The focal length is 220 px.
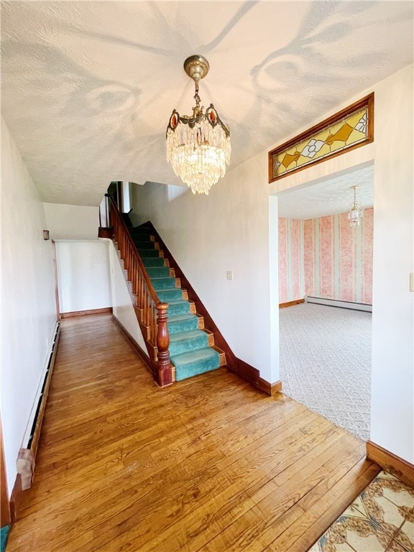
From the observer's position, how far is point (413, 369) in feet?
4.48

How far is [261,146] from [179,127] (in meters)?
1.30

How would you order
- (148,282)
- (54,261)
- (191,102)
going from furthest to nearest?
(54,261) → (148,282) → (191,102)

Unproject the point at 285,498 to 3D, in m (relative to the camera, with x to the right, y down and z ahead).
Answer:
(0.48, 1.36, 1.34)

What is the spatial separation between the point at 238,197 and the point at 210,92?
1.29 metres

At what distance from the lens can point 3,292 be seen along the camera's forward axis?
1380 mm

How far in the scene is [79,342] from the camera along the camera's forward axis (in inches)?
163

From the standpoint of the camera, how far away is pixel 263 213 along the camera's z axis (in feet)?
7.66

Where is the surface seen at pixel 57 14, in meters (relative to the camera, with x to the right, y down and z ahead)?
(-0.64, -1.11, 0.94)

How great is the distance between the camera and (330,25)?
3.39 ft

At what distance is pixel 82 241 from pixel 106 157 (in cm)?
452

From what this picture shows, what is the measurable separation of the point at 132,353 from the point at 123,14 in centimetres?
365

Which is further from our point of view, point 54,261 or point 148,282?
point 54,261

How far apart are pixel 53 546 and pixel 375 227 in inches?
104

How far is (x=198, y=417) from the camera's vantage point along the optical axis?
207cm

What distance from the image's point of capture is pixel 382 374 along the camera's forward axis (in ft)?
4.97

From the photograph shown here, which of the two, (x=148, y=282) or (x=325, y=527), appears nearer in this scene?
(x=325, y=527)

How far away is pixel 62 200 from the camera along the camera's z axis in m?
3.56

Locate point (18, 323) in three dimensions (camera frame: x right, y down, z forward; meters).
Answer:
(-1.42, 0.36, 1.65)

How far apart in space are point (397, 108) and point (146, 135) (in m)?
1.79

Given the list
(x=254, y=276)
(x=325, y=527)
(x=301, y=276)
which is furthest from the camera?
(x=301, y=276)

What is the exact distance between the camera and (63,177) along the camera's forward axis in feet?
8.91

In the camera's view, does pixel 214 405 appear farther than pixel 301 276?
No
